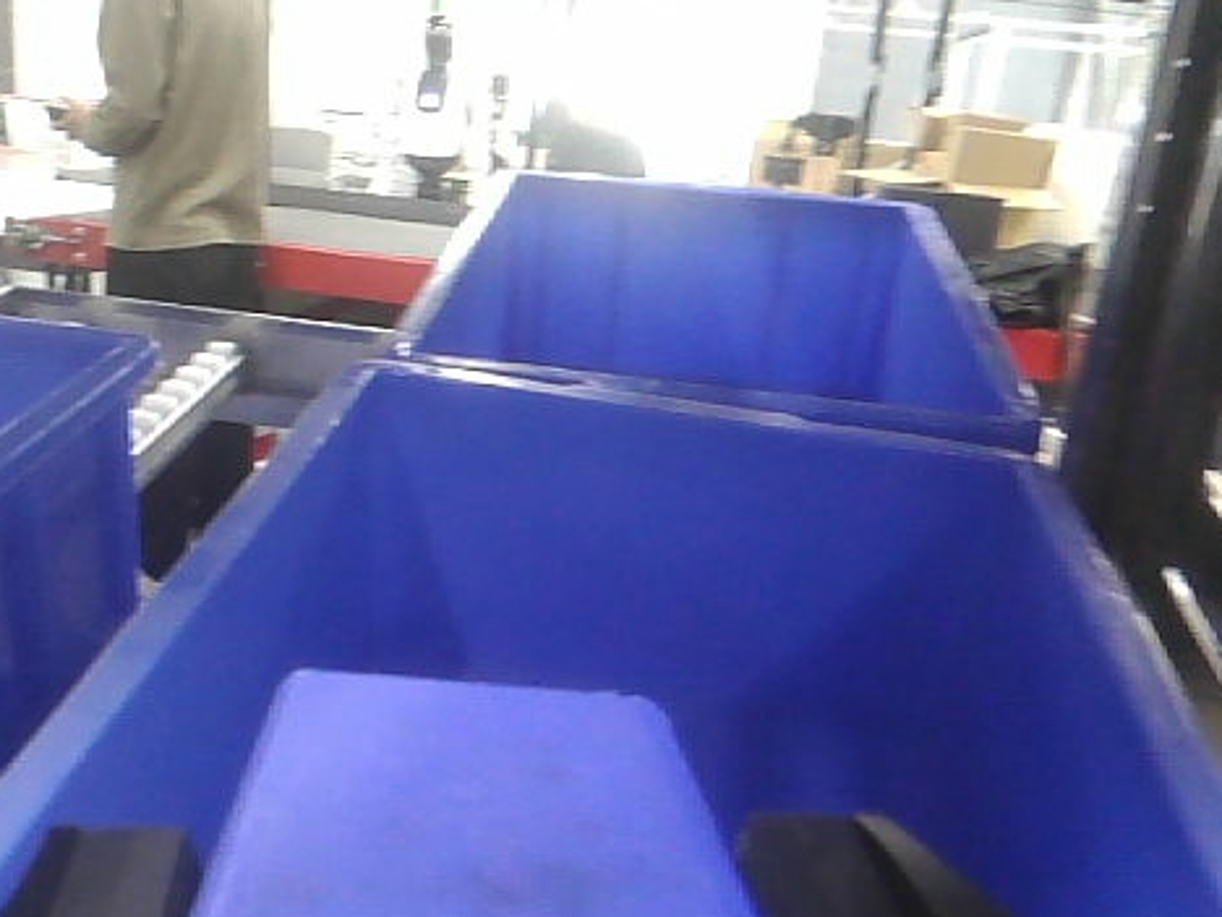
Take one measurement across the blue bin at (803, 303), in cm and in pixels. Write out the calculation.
Real span ≈ 36.9 cm
Opposite edges: (446, 249), (999, 333)
Apparent span = √((999 - 446)² + (333 - 249)²) = 559 px
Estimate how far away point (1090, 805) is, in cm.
46.5
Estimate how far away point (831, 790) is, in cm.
65.9
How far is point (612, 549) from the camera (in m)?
0.691
